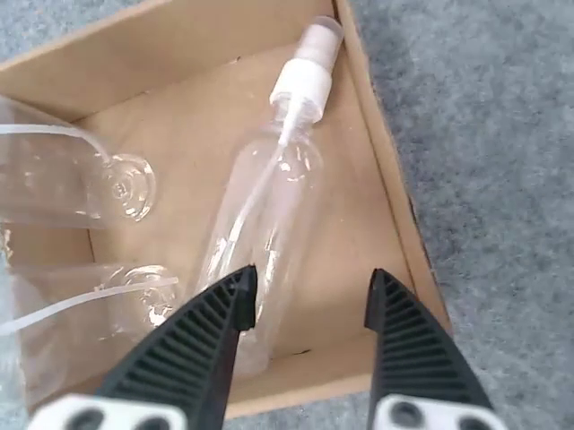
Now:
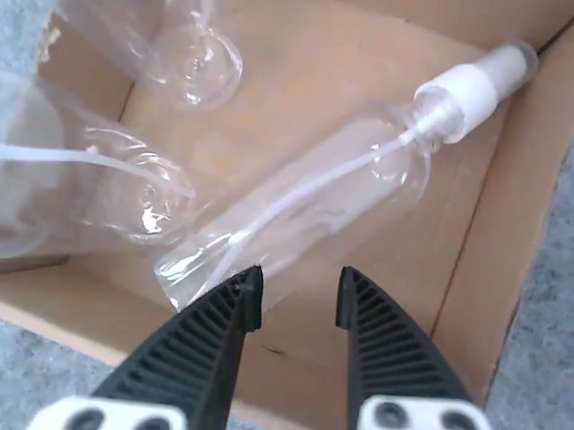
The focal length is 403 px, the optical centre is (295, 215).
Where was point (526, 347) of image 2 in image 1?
[453, 297]
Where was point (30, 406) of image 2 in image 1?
out of view
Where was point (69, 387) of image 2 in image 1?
out of view
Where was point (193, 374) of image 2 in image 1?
on the gripper
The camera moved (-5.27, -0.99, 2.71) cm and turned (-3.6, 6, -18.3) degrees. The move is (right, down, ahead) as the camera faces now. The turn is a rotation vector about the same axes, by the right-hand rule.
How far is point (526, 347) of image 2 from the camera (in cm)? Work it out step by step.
In image 1: (453, 297)
Lens distortion: small
With the camera's turn undone = (453, 297) rotated by (3.6, -6, 18.3) degrees = (377, 306)
Shift in x = 377 - 526 = -149 px
Pixels from centre = 377 - 295 = 82 px
Depth = (focal length * move right - pixels from centre * move ahead) / shift = (403 * (-5.27) - 82 * 2.71) / (-149) = (-2123.81 - 222.22) / (-149) = -2346.03 / (-149) = 15.7 cm
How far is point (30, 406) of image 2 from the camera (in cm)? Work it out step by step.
In image 1: out of view, so can't triangulate
Depth ~ 17.5 cm
